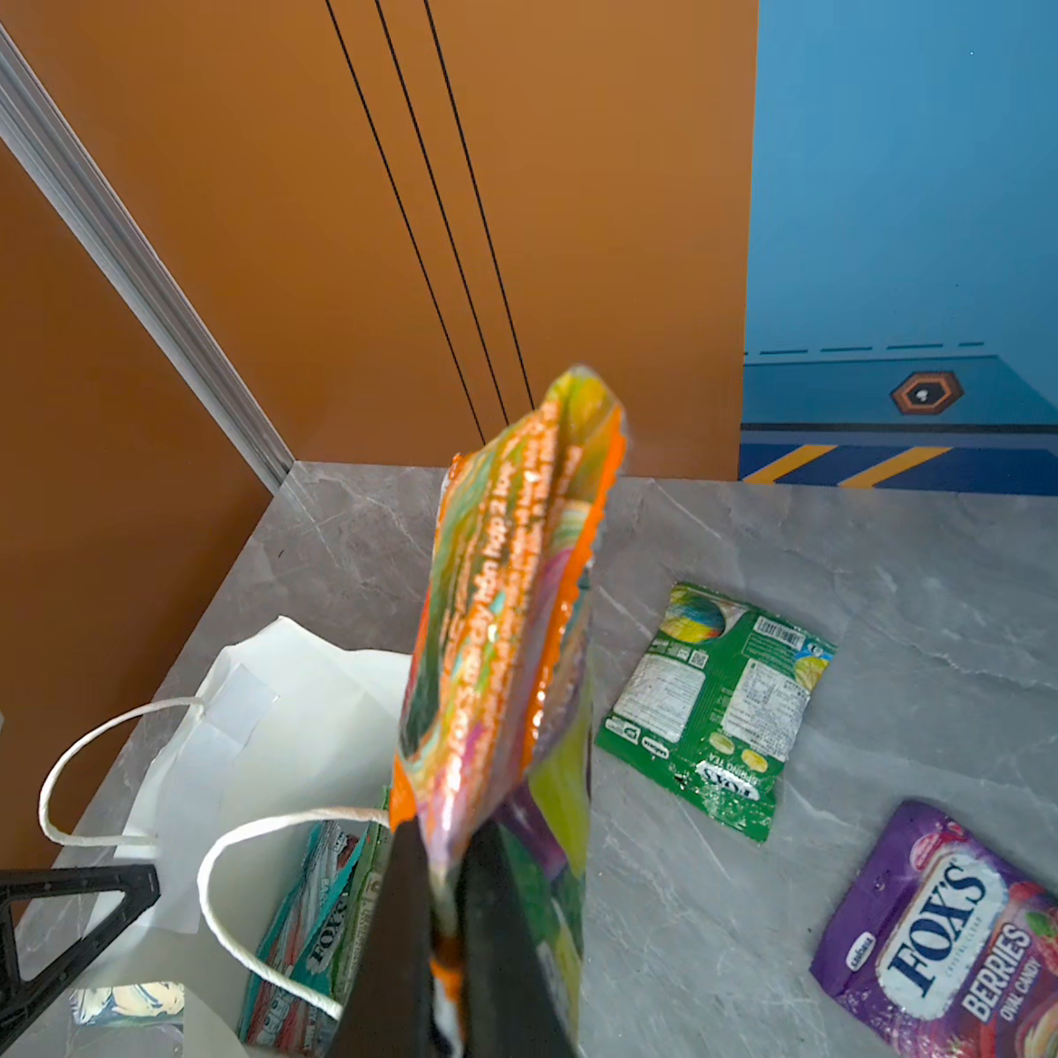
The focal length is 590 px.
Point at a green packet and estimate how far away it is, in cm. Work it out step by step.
Pixel: (710, 707)
Opposite edges: (678, 794), (769, 613)
Apparent size = √((769 - 678)² + (794 - 613)²) = 203 px
Physical size ≈ 15.7 cm
Distance = focal length · physical size / apparent size = 590 · 15.7 / 203 = 45.6 cm
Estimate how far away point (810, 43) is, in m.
0.35
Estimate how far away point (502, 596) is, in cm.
8.6
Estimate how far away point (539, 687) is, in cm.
8.8
